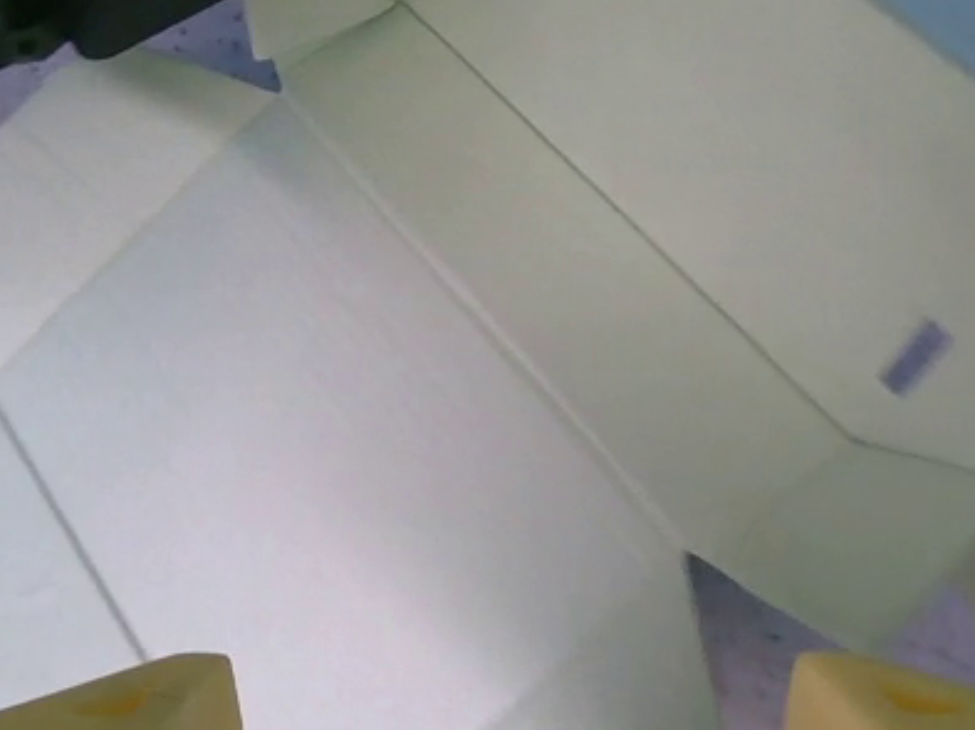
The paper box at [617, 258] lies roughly 0.131 m from the fingertips.
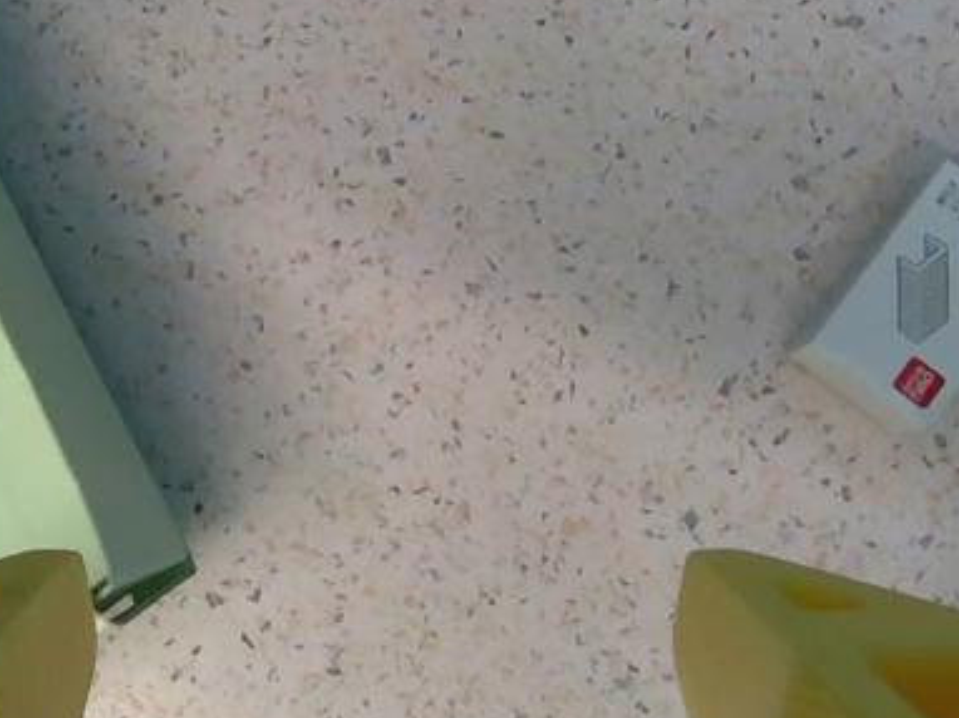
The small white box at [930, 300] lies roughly 0.170 m from the fingertips.
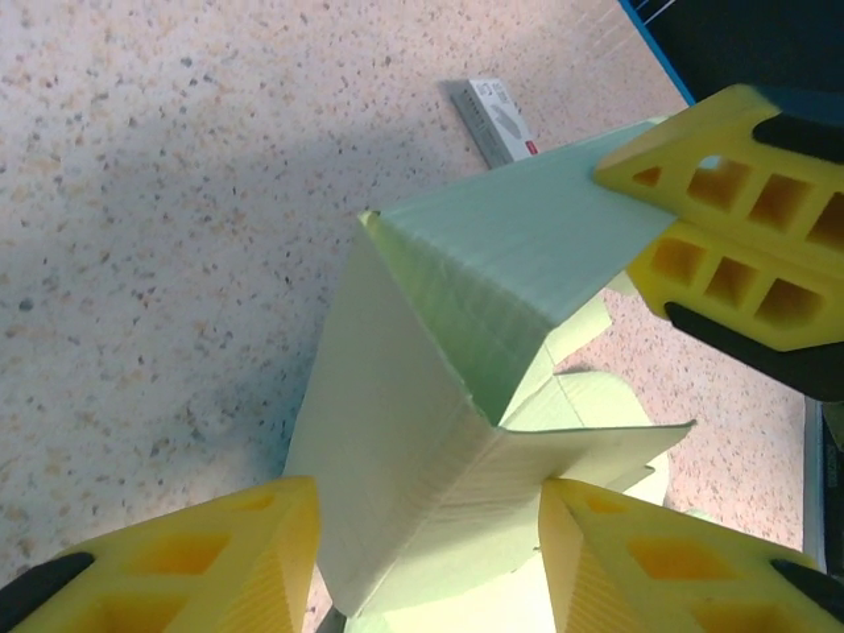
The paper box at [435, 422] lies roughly 0.020 m from the fingertips.
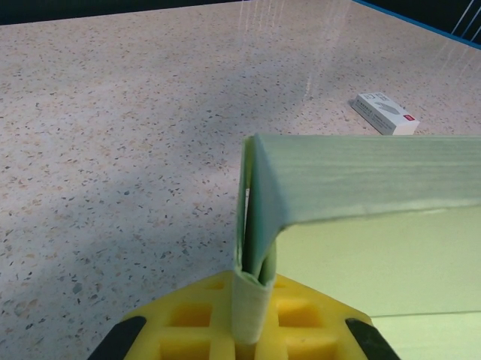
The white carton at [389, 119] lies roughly 0.228 m from the fingertips.
